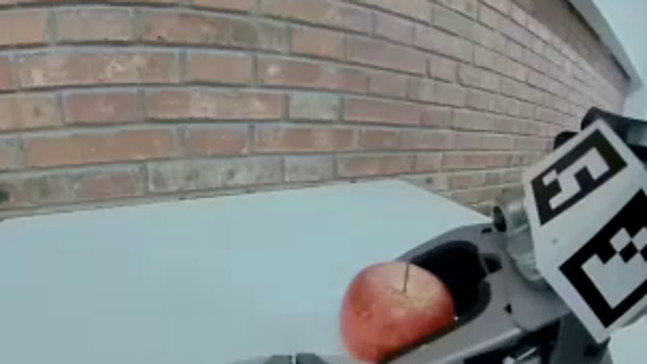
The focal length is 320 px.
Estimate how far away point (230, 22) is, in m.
0.464
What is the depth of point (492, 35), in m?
0.770
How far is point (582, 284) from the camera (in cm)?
10.5
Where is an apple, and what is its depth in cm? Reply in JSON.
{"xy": [394, 303], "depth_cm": 19.1}
